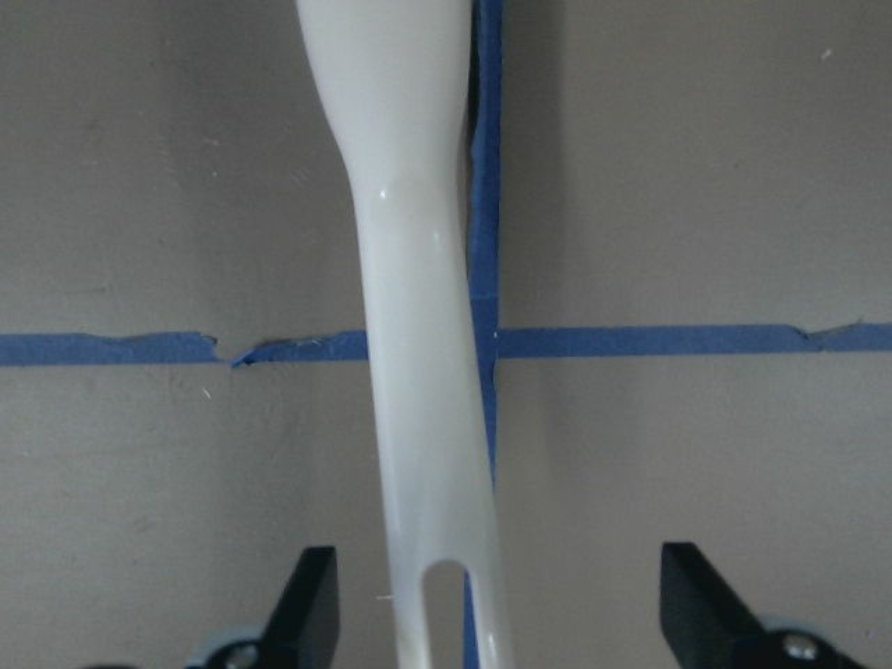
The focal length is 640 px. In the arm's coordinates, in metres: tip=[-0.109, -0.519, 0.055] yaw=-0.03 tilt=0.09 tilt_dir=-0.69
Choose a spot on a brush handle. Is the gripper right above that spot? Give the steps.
Brush handle: at (388, 59)
Where the gripper would land: (497, 572)
Gap right in the image ≈ -0.024 m
Gap up in the image ≈ 0.120 m
Image right, in the arm's axes = (cos(yaw), sin(yaw)) = (cos(-0.03), sin(-0.03)) = (1.000, -0.030)
Image up, in the arm's axes = (-sin(yaw), cos(yaw)) = (0.030, 1.000)
Move = gap right * image right + gap up * image up = -0.024 * (1.000, -0.030) + 0.120 * (0.030, 1.000) = (-0.020, 0.121) m
Target = tip + move = (-0.109, -0.519) + (-0.020, 0.121) = (-0.129, -0.398) m
Length of the move = sqrt((-0.020)^2 + 0.121^2) = 0.123 m
Lined up (within 0.02 m)? 0.123 >= 0.02, so no
